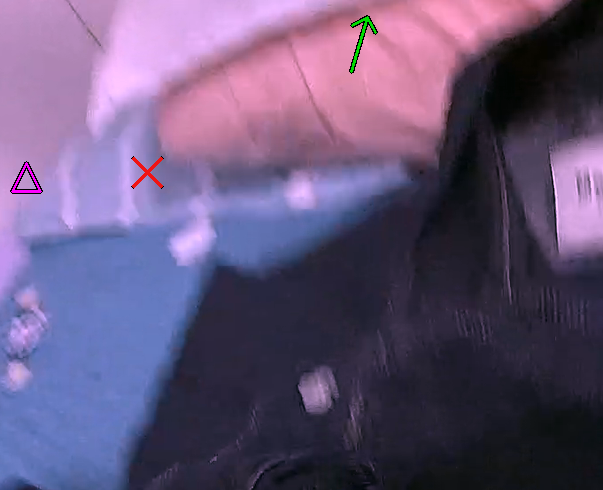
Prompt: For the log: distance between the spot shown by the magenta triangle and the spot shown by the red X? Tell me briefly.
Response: That's roughly 9.2 inches.

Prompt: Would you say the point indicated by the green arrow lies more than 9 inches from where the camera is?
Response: Yep

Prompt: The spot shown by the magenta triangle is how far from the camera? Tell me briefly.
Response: 25.8 inches.

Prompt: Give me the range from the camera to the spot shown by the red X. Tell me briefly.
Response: Roughly 21.3 inches from the viewpoint.

